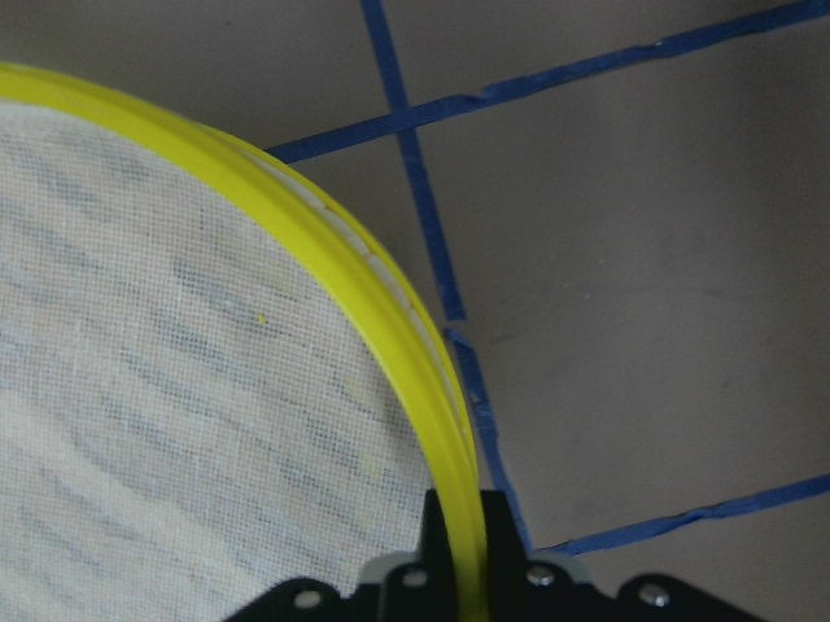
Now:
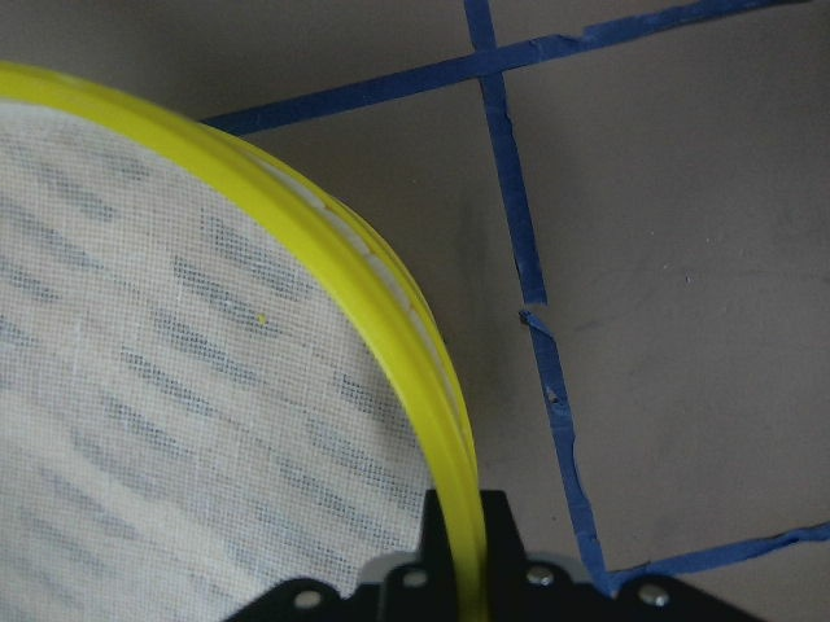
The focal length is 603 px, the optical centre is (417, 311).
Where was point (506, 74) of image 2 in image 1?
[419, 129]
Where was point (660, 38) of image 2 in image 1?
[549, 92]
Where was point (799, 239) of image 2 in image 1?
[681, 256]
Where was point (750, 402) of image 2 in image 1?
[648, 398]
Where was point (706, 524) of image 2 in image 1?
[617, 506]
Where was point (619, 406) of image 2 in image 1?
[534, 406]
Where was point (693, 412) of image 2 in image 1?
[598, 409]
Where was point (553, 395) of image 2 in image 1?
[476, 398]
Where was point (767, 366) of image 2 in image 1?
[660, 366]
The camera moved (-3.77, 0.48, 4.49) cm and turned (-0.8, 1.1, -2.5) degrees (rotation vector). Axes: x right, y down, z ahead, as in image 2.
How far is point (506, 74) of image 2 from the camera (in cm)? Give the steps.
Match in image 1: (419, 129)
Lens distortion: small
Without the rotation = (419, 129) rotated by (0.8, -1.1, 2.5) degrees = (416, 120)
Shift in x = 416 - 506 = -90 px
Pixels from centre = 416 - 417 = -1 px
Depth = (focal length × move right - pixels from centre × move ahead) / shift = (603 × (-3.77) - (-1) × 4.49) / (-90) = (-2273.31 - (-4.49)) / (-90) = -2268.82 / (-90) = 25.2 cm
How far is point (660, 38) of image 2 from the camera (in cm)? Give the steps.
Match in image 1: (549, 92)
Lens distortion: small
Without the rotation = (549, 92) rotated by (0.8, -1.1, 2.5) degrees = (547, 89)
Shift in x = 547 - 660 = -113 px
Pixels from centre = 547 - 417 = 130 px
Depth = (focal length × move right - pixels from centre × move ahead) / shift = (603 × (-3.77) - 130 × 4.49) / (-113) = (-2273.31 - 583.7) / (-113) = -2857.01 / (-113) = 25.3 cm
